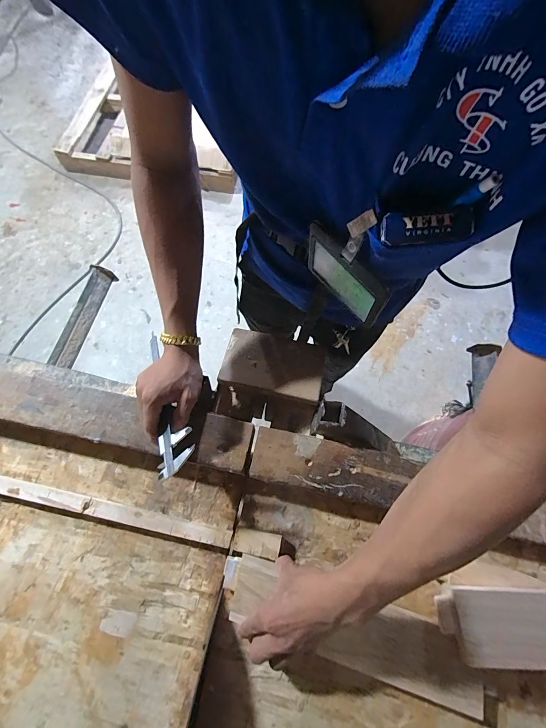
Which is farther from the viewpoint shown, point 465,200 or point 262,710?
point 262,710

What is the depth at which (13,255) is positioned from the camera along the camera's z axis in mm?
1478

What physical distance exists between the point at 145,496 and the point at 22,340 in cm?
127.5

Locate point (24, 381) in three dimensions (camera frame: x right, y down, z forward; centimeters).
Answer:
(-36.1, 2.6, 45.9)

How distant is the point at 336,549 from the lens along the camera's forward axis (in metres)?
0.43

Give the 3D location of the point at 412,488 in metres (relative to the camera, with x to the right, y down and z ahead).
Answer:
(0.126, 0.112, 0.285)

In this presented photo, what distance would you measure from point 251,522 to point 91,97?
232.5 centimetres

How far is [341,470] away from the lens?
42.3 cm

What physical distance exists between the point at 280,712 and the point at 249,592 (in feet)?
0.43

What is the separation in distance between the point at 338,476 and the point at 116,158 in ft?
6.03

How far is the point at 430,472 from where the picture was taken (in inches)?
10.76

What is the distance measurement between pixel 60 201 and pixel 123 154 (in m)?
0.39

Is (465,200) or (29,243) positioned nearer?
(465,200)

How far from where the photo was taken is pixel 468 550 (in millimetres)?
231

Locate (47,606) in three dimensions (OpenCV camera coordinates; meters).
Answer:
(-0.286, 0.307, 0.401)

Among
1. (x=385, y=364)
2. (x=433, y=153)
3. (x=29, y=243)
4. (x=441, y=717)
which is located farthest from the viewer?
(x=29, y=243)

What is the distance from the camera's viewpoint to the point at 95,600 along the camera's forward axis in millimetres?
405

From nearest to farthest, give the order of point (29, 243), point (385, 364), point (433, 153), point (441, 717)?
point (433, 153)
point (441, 717)
point (385, 364)
point (29, 243)

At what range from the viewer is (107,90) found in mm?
1755

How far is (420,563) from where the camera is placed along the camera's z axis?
25.0cm

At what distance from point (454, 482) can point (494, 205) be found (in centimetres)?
19.4

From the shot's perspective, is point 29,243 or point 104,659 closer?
point 104,659

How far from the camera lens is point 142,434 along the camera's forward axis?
16.96 inches
